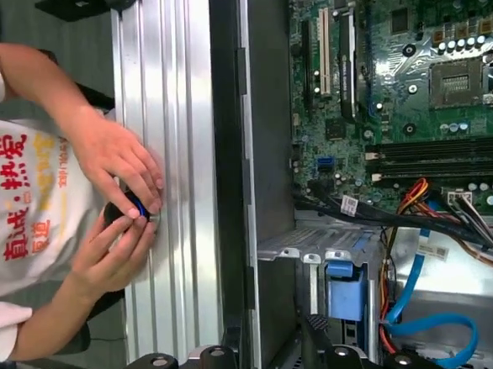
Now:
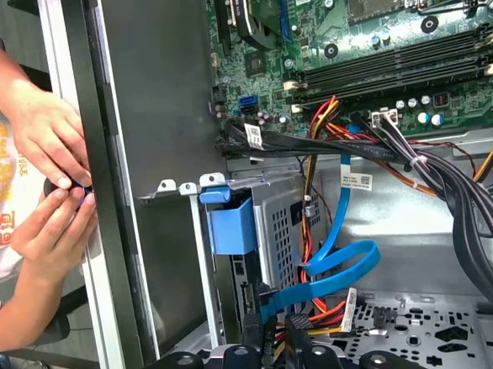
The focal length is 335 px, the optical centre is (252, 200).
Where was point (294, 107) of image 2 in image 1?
[374, 176]
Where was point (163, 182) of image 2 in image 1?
[286, 250]
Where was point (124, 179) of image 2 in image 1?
[251, 244]
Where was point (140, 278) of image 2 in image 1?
[254, 331]
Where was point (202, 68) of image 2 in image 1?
[285, 127]
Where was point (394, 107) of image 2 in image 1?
[468, 188]
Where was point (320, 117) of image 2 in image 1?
[411, 198]
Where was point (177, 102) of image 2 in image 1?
[273, 162]
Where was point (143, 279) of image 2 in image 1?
[258, 332]
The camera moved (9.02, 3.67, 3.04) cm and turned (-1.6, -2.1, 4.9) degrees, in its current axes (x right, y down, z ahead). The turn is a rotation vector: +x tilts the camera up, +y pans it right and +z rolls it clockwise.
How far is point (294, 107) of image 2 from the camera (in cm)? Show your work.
Match in image 1: (374, 176)
Lens distortion: small
With the camera's turn undone = (374, 176) rotated by (1.6, 2.1, -4.9) degrees = (386, 155)
Disparity in x = 386 − 294 = 92 px
Pixels from centre = 386 − 252 = 134 px
Depth = (focal length × move right − pixels from centre × move ahead) ÷ disparity = (335 × 9.02 − 134 × 3.04) ÷ 92 = (3021.7 − 407.36) ÷ 92 = 2614.34 ÷ 92 = 28.4 cm
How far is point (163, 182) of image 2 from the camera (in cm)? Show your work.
Match in image 1: (286, 250)
Lens distortion: small
With the camera's turn undone = (286, 250) rotated by (1.6, 2.1, -4.9) degrees = (302, 237)
Disparity in x = 302 − 163 = 139 px
Pixels from centre = 302 − 252 = 50 px
Depth = (focal length × move right − pixels from centre × move ahead) ÷ disparity = (335 × 9.02 − 50 × 3.04) ÷ 139 = (3021.7 − 152) ÷ 139 = 2869.7 ÷ 139 = 20.6 cm
